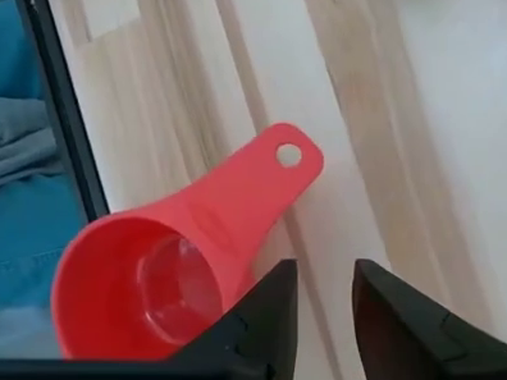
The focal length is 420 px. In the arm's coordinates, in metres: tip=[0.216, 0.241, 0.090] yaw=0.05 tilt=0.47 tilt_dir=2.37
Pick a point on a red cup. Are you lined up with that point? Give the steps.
Red cup: pixel (168, 275)
Spot straight below the gripper: (375, 240)
Gap right in the picture ≈ -0.105 m
Gap up in the picture ≈ -0.021 m
Picture right, in the arm's axes = (cos(yaw), sin(yaw)) = (cos(0.05), sin(0.05)) = (0.999, 0.050)
Picture up, in the arm's axes = (-sin(yaw), cos(yaw)) = (-0.050, 0.999)
Move = gap right × picture right + gap up × picture up = -0.105 × (0.999, 0.050) + (-0.021) × (-0.050, 0.999) = (-0.104, -0.026) m
Target = tip + move = (0.216, 0.241) + (-0.104, -0.026) = (0.112, 0.215) m
Distance to move = √((-0.104)² + (-0.026)²) = 0.107 m
Lined up (within 0.02 m)? 0.107 ≥ 0.02, so no
